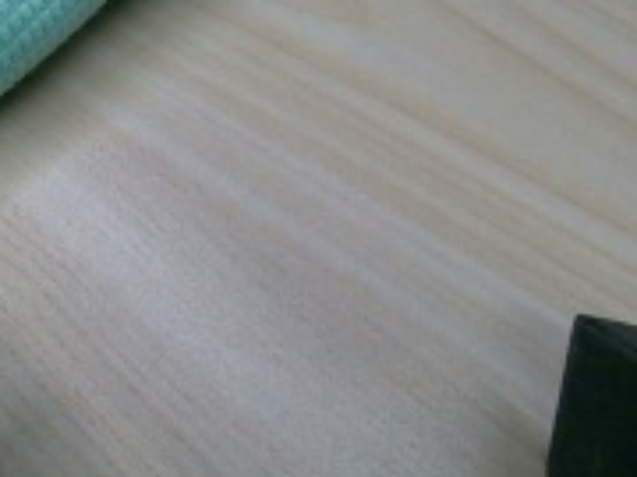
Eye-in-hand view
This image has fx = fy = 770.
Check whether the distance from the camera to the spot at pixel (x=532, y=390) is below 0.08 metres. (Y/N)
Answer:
N
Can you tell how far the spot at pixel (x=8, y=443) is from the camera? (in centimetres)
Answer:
About 9.7 centimetres.
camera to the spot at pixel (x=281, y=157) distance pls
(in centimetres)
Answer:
13.1 centimetres from the camera.
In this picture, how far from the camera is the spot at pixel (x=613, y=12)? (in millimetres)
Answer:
I'd estimate 161 millimetres.
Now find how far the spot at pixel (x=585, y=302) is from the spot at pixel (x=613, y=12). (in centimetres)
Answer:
They're about 6.7 centimetres apart.
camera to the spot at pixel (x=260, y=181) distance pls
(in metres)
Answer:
Around 0.128 metres.
